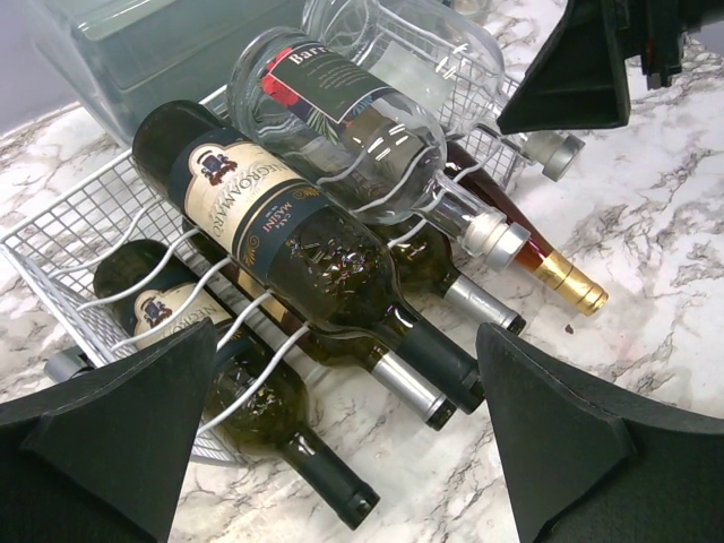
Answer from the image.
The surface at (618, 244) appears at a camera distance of 0.461 meters.
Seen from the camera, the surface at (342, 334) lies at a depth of 0.278 meters.
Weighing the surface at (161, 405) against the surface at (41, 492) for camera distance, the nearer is the surface at (41, 492).
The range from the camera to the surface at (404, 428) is 0.382 meters.
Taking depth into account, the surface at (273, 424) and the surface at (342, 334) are 0.099 meters apart.
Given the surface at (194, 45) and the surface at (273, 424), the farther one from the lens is the surface at (194, 45).
